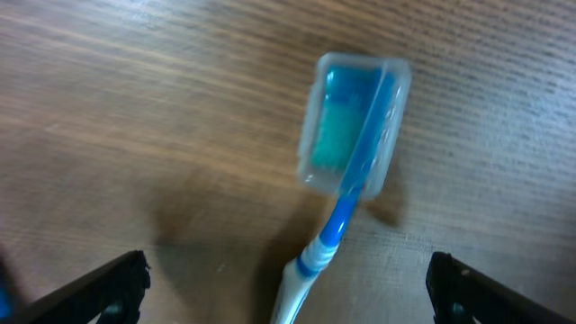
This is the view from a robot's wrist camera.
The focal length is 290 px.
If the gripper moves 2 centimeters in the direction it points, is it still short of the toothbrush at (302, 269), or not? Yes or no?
No.
